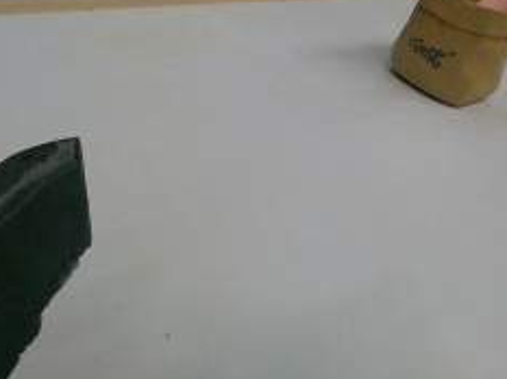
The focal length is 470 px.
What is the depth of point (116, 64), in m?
0.321
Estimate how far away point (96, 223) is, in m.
0.201
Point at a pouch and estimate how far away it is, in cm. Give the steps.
Location: (455, 49)
Endpoints: (410, 18), (505, 62)
Size in pixels = √((505 − 410)² + (62 − 18)²) = 105 px
Real size ≈ 7.5 cm
Distance = focal length × real size / size in pixels = 470 × 7.5 / 105 = 33.6 cm
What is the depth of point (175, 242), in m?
0.199
